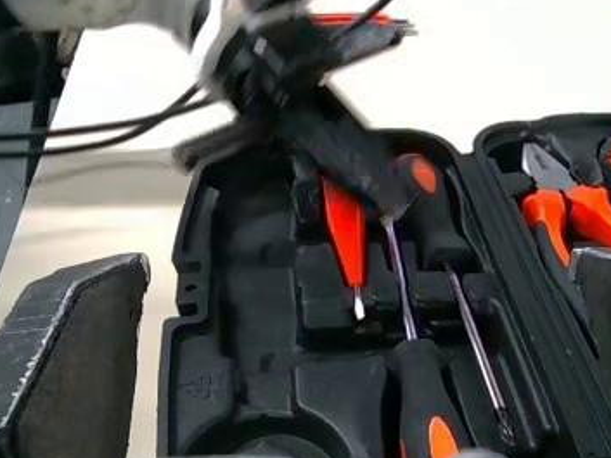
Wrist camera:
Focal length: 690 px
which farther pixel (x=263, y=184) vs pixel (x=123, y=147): pixel (x=123, y=147)
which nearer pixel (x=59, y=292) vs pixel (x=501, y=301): pixel (x=59, y=292)
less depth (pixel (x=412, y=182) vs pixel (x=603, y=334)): pixel (x=603, y=334)
